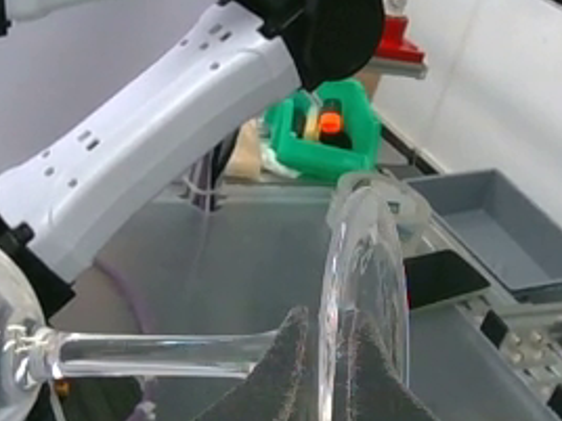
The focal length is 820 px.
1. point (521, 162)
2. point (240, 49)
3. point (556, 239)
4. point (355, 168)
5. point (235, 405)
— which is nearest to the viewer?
point (235, 405)

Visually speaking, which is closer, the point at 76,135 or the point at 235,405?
the point at 235,405

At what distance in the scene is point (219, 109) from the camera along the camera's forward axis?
50.5 centimetres

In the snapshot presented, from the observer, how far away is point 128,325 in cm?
68.2

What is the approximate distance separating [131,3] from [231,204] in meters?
0.233

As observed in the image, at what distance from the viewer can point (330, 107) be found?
3.587ft

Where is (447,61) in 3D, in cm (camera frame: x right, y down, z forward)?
(66.0, -58.6, 319.8)

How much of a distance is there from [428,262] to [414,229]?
0.051m

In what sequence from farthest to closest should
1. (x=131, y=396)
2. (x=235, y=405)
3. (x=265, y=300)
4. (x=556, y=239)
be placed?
(x=556, y=239) → (x=265, y=300) → (x=131, y=396) → (x=235, y=405)

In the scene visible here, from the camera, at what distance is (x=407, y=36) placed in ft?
11.154

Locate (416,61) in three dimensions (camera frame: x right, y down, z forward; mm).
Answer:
(252, -276, 1512)

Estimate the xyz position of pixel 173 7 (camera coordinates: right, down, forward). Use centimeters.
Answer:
(-10.2, -19.6, 81.2)

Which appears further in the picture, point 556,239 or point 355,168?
point 556,239

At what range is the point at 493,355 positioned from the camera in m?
0.783

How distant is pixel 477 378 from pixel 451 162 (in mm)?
2522

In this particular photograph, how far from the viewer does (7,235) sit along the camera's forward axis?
478 millimetres

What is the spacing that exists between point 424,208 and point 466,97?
228.2 centimetres

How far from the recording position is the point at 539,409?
0.726m

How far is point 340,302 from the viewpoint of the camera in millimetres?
140

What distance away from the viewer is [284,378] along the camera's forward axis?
10.8 centimetres

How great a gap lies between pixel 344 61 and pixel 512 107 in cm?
252.6

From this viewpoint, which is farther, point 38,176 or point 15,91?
point 15,91

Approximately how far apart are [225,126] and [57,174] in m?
0.102
